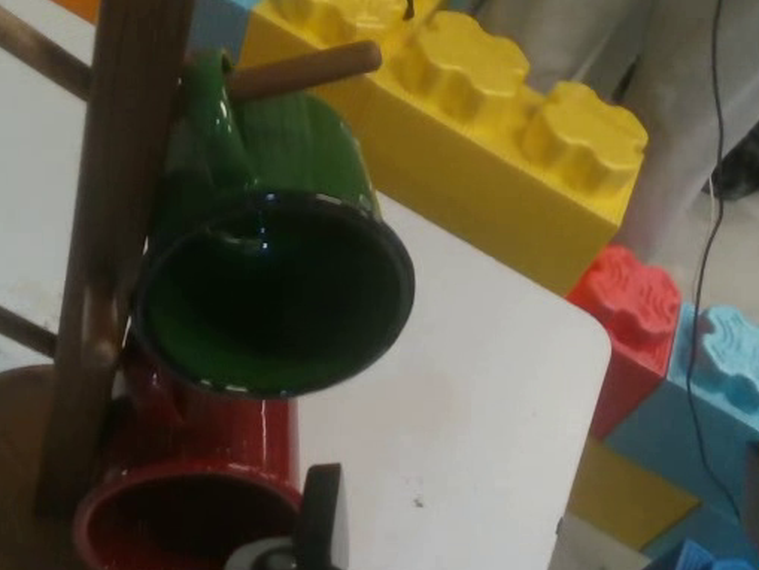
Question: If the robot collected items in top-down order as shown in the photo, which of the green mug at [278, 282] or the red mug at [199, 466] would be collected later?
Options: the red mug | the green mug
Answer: the red mug

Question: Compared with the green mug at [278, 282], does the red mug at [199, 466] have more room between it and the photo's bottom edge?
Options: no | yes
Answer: no

